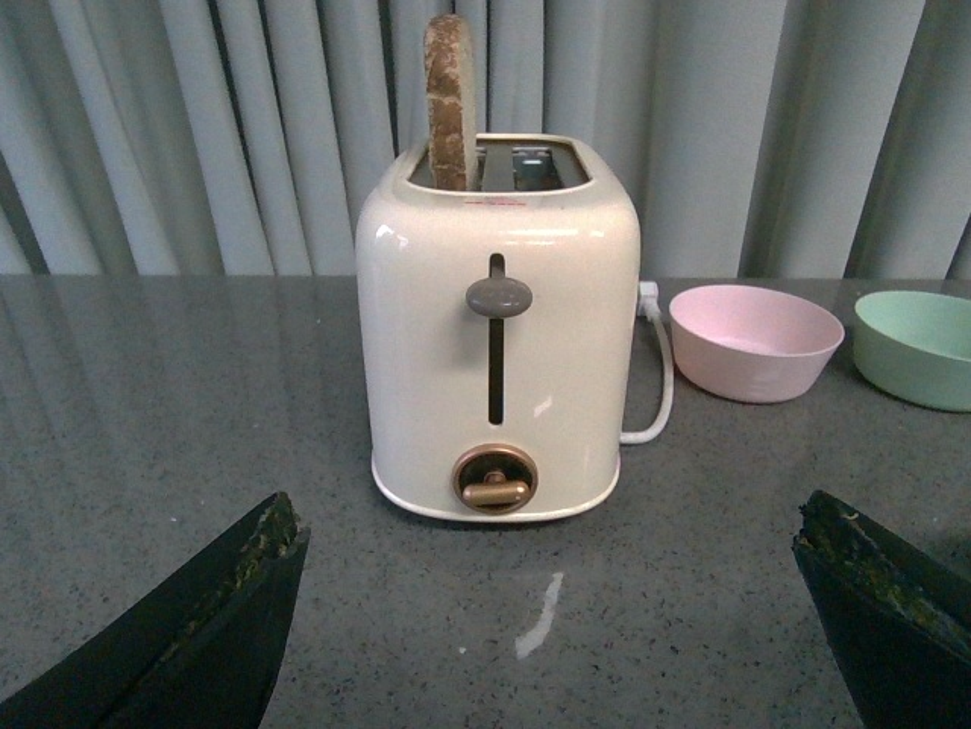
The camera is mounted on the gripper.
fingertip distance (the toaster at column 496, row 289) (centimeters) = 12.9
